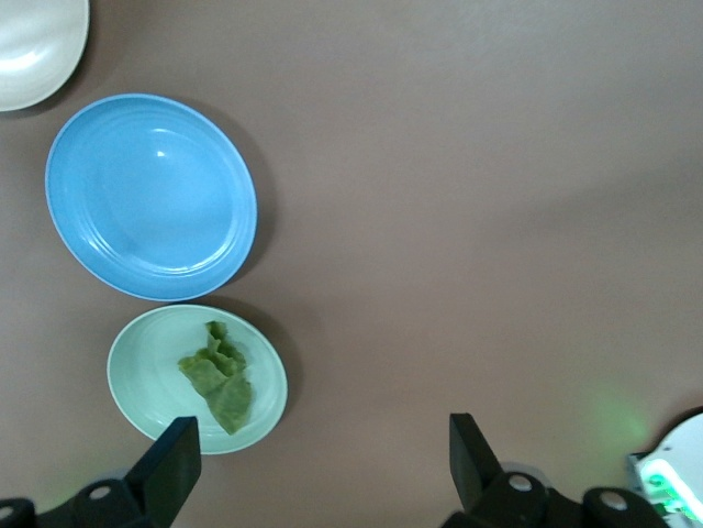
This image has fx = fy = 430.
Q1. How much farther away does the green plate near (147, 386) sit than point (459, 166)?
a: 3 inches
b: 5 inches
A1. a

Q2. How far is the green plate near (147, 386) away from point (46, 298)?
a: 4 inches
b: 6 inches
A2. b

Q3. Would you say point (455, 84) is behind point (46, 298), depth-wise, from the camera's view?
a: No
b: Yes
A3. a

Q4. Report the depth value at point (688, 341).
a: 12 inches
b: 19 inches
A4. b

